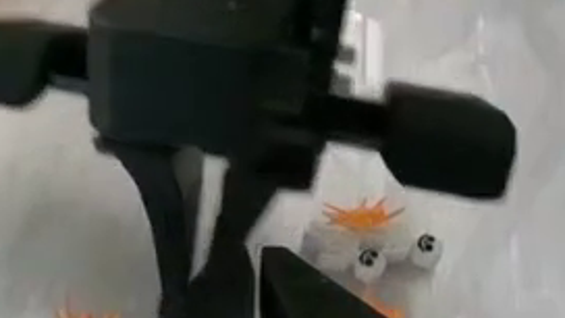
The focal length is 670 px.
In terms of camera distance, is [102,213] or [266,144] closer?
[266,144]

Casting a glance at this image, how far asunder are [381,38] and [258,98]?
0.235 meters

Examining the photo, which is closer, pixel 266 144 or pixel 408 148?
pixel 266 144

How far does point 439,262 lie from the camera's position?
0.956 ft

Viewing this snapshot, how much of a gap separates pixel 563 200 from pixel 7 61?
246 millimetres

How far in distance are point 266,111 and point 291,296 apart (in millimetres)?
80

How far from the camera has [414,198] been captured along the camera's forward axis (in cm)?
31.2

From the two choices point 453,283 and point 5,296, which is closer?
point 5,296

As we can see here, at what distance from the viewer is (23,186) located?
0.291m

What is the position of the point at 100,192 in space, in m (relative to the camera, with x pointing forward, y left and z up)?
(0.293, 0.082, -0.015)

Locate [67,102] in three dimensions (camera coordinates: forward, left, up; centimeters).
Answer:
(32.5, 10.8, 2.8)

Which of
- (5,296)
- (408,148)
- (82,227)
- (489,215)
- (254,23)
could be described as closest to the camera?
(254,23)

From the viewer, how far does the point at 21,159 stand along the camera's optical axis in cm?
30.0

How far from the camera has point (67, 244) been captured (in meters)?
0.275

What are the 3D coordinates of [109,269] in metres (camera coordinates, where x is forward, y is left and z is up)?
(0.270, 0.072, -0.045)

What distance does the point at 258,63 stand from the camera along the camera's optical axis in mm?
154

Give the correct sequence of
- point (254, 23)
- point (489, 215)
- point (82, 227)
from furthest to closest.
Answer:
1. point (489, 215)
2. point (82, 227)
3. point (254, 23)

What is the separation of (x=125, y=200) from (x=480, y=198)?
153mm

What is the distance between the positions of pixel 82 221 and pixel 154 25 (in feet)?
0.497

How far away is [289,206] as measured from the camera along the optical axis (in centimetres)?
30.0

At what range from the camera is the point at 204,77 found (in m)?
0.157

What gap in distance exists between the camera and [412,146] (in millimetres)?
206

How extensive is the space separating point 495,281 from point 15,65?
0.206m
